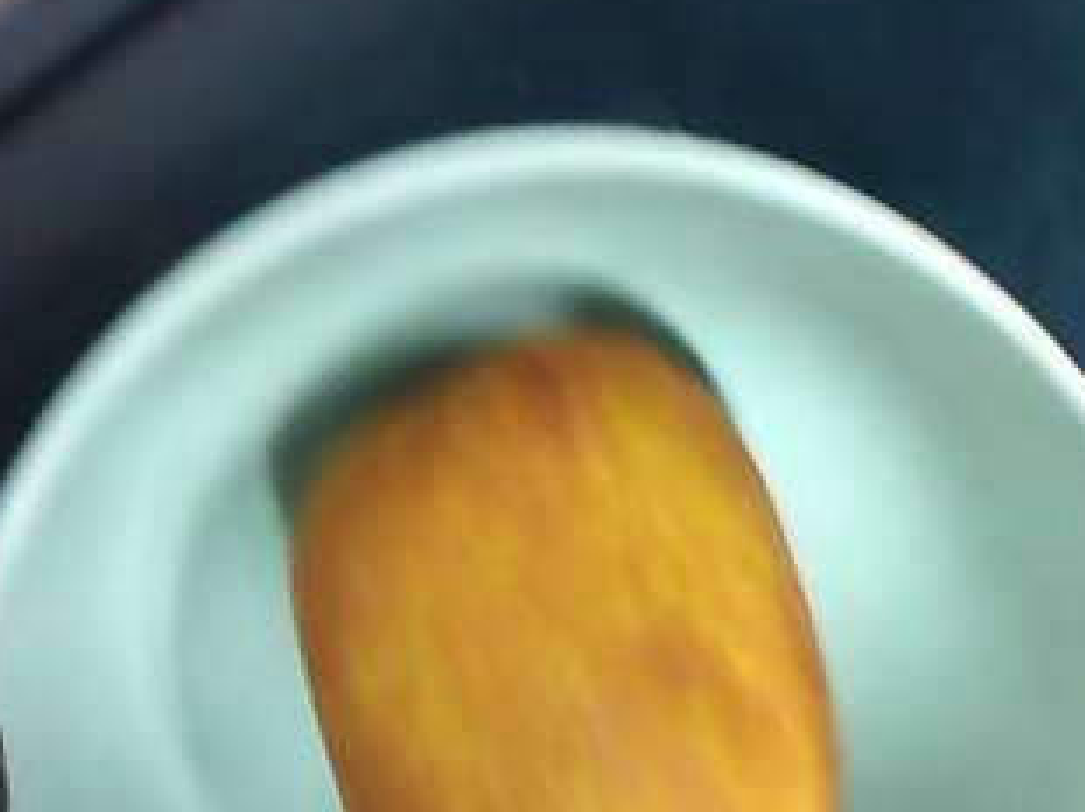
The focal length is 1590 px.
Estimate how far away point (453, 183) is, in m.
0.155
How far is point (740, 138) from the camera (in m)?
0.205
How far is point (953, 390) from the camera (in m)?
0.167
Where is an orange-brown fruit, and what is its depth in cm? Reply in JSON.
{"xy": [568, 698], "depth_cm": 16.0}
